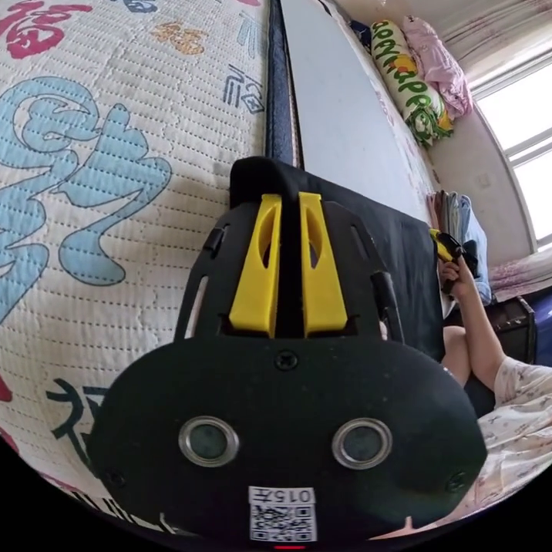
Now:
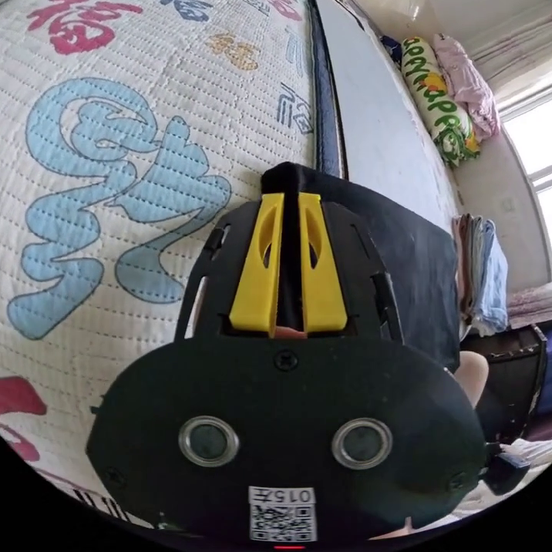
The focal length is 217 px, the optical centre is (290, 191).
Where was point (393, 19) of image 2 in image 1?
[362, 4]
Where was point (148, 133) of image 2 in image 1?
[90, 122]
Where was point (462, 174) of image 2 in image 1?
[437, 153]
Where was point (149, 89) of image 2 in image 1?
[93, 81]
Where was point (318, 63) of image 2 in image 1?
[273, 45]
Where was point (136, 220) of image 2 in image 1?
[78, 205]
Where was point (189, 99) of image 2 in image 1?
[131, 87]
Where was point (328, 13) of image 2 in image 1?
out of view
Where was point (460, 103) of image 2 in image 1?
[430, 83]
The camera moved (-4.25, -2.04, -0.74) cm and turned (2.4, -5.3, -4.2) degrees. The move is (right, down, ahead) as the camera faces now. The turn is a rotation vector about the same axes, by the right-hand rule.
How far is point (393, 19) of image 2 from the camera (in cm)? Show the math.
Match in image 1: (362, 4)
Lens distortion: too large to triangulate
Depth ≈ 207.8 cm
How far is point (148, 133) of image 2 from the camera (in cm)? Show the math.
Match in image 1: (90, 122)
Lens distortion: too large to triangulate
Depth ≈ 19.1 cm
